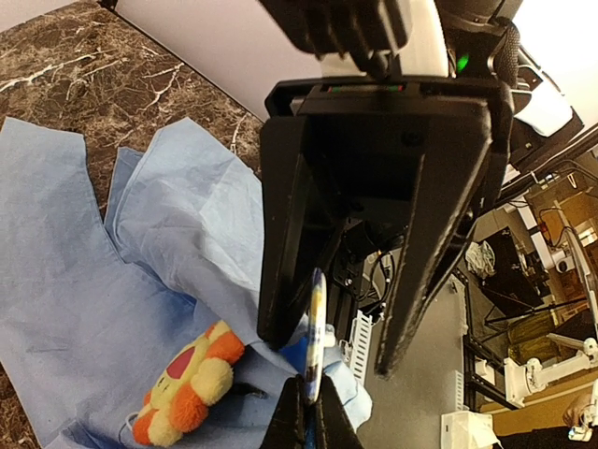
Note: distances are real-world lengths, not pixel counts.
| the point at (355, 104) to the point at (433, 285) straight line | 72 millimeters |
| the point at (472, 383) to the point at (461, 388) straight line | 54 millimeters |
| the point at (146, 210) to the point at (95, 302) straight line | 118 millimeters |
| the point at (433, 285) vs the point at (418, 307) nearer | the point at (418, 307) |
